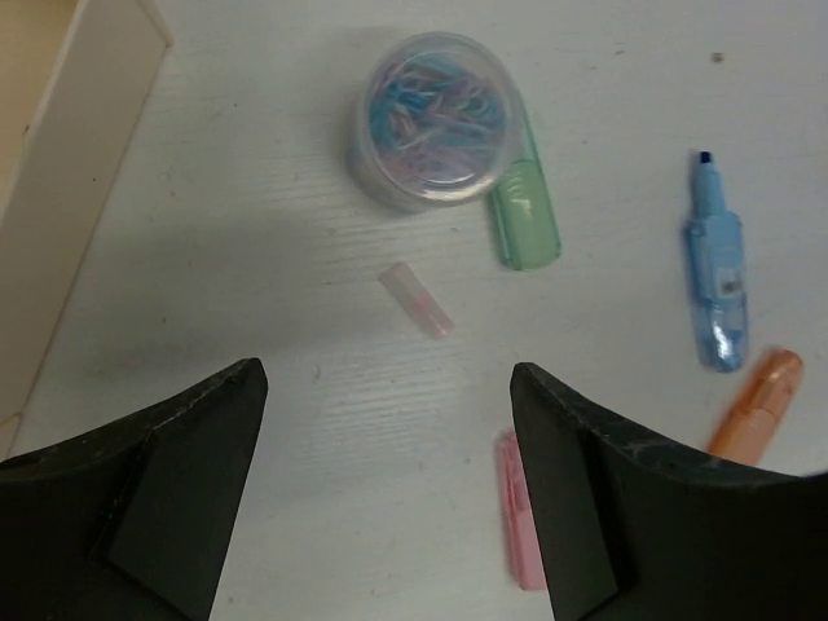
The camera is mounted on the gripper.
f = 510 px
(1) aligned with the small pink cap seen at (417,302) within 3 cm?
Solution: No
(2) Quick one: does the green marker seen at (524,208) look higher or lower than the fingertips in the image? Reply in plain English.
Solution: The green marker seen at (524,208) is higher in the image.
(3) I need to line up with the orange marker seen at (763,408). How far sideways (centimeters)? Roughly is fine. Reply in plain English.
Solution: The off-center distance of the orange marker seen at (763,408) from the gripper centerline is 20 cm to the right.
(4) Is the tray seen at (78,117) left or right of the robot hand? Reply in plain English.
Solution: Relative to my fingers, the tray seen at (78,117) is on my left.
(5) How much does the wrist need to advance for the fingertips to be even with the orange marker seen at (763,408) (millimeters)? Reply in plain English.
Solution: Looking down the gripper's axis, the fingertips are behind the orange marker seen at (763,408) by 56 mm.
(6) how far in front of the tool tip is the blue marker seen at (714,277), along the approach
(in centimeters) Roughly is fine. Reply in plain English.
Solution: Ignoring sideways offset, the blue marker seen at (714,277) is ahead of the fingertips along the approach axis by 10 cm.
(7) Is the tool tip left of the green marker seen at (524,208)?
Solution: Yes
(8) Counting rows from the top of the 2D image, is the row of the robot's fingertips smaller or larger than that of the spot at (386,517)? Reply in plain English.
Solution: The row number is smaller for the robot's fingertips.
